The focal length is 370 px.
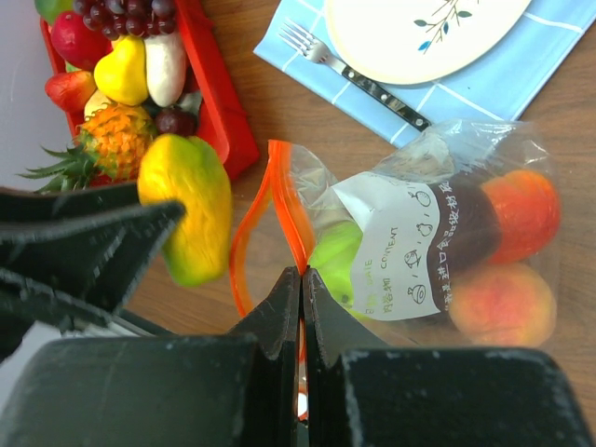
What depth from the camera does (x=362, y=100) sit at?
39.0 centimetres

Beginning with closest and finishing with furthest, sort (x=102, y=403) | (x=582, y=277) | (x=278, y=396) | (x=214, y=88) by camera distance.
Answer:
(x=102, y=403) < (x=278, y=396) < (x=582, y=277) < (x=214, y=88)

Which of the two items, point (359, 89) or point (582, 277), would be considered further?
point (359, 89)

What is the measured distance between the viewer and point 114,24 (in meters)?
0.444

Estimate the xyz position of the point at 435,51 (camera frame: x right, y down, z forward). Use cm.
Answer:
(12.4, -16.9, 34.5)

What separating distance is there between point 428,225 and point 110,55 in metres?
0.467

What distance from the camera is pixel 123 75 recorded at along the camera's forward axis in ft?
1.529

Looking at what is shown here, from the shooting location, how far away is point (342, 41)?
1.286ft

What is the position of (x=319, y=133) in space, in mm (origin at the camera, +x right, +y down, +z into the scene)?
(17, -112, 428)

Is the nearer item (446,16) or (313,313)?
(313,313)

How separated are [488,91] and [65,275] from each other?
356 millimetres

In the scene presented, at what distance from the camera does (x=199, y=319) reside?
55.8 cm

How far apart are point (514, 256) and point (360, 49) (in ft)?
0.838

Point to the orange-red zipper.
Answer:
(285,185)

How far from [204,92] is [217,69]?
2.76 inches

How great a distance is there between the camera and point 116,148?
0.489 m

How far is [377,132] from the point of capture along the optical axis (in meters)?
0.384

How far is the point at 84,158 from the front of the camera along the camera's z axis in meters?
0.498
